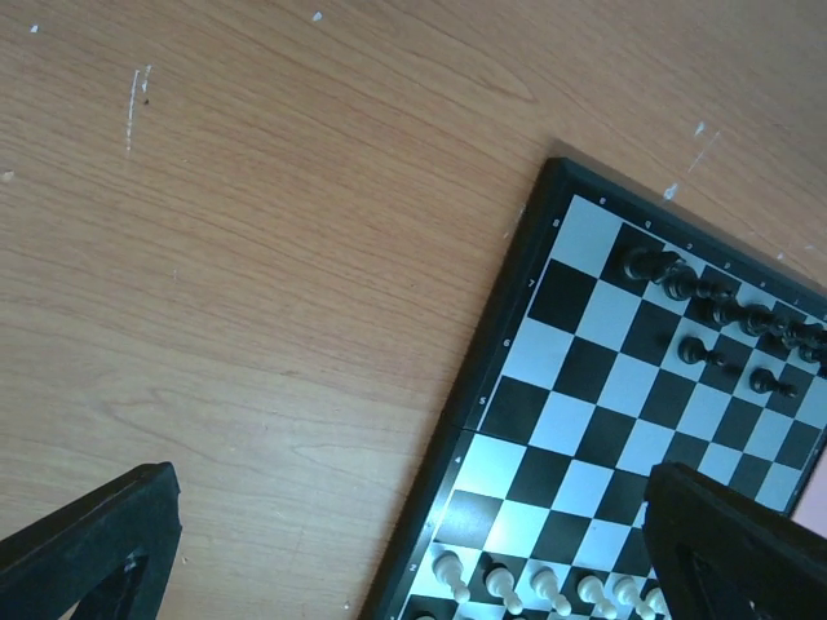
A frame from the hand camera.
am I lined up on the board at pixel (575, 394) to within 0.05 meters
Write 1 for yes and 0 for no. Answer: 0
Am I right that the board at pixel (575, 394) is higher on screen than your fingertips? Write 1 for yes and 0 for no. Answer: 1.
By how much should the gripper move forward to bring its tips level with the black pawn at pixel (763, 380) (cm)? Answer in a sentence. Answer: Ignoring sideways offset, the black pawn at pixel (763, 380) is ahead of the fingertips along the tool axis by 18.9 centimeters.
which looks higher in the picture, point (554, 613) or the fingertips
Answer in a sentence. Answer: In the picture, the fingertips appear higher than point (554, 613).
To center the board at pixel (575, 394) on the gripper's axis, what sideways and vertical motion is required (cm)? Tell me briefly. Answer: Go 8.8 centimeters right and 8.3 centimeters down.
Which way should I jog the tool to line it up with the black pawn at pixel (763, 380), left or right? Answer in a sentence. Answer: To line up with the black pawn at pixel (763, 380), the gripper must shift right.
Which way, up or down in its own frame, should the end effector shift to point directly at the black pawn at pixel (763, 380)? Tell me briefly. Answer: It's down.
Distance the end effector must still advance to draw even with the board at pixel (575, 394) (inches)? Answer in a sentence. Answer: The remaining forward travel before the fingers are even with the board at pixel (575, 394) is 6.2 inches.
